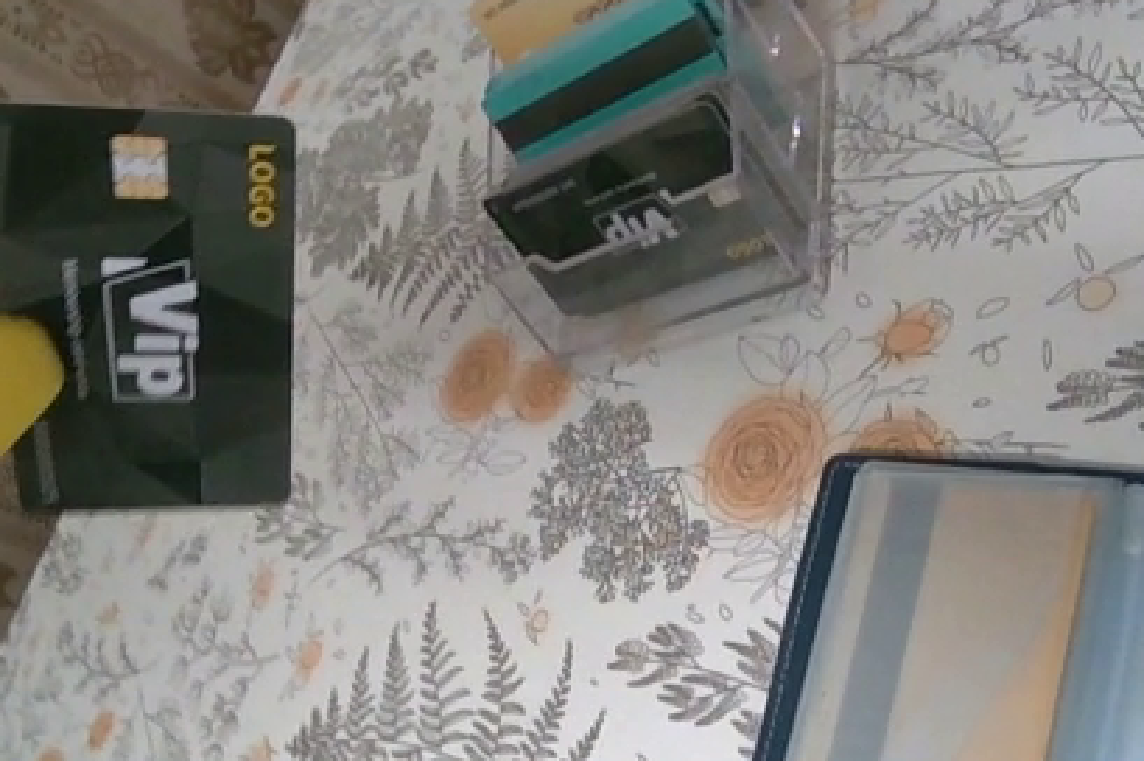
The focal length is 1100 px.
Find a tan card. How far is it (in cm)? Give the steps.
Location: (974, 684)
Edge pixels: (820, 633), (1057, 688)
Size in the image = sqrt((1057 - 820)**2 + (688 - 633)**2) = 243 px
Actual size ~ 5.7 cm
Distance from the camera = focal length * actual size / size in the image = 1100 * 5.7 / 243 = 25.8 cm
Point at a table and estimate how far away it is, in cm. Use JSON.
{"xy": [471, 726], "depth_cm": 35.9}
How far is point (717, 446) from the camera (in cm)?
33.3
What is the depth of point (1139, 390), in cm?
25.1
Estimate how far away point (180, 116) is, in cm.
18.4
